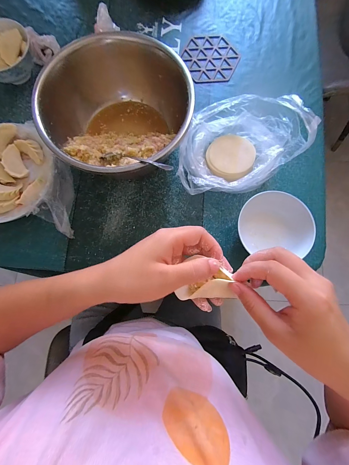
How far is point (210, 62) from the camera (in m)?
0.48
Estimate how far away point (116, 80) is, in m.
0.34
